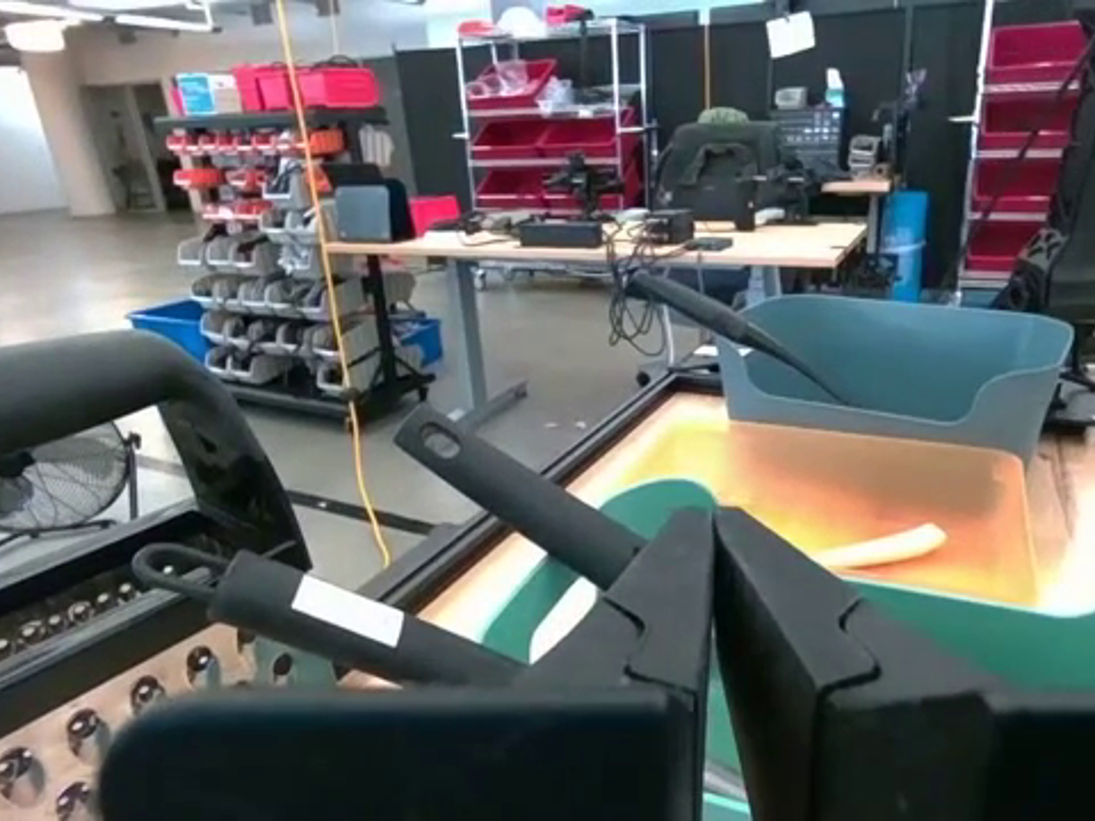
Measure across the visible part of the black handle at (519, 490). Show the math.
Physical size ≈ 2.3 cm
Opposite edges: (502, 519), (532, 470)
Size in the image = √((532 - 502)² + (519 - 470)²) = 57 px
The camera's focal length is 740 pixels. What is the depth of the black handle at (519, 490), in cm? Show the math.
Depth = focal length × physical size / size in the image = 740 × 2.3 / 57 = 29.9 cm
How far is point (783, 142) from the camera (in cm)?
284.5
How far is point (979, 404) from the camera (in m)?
0.517
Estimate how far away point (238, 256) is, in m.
2.907
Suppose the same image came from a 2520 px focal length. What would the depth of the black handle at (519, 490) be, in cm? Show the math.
Depth = focal length × physical size / size in the image = 2520 × 2.3 / 57 = 101.7 cm
